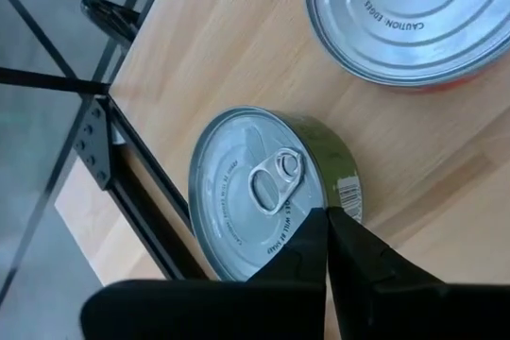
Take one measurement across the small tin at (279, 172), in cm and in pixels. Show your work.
True size ≈ 8.6 cm
Edges: (191, 218), (341, 141)
Size in pixels = sqrt((341 - 191)^2 + (218 - 141)^2) = 169 px
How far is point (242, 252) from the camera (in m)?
0.148
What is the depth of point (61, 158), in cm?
185.6
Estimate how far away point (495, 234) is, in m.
0.166
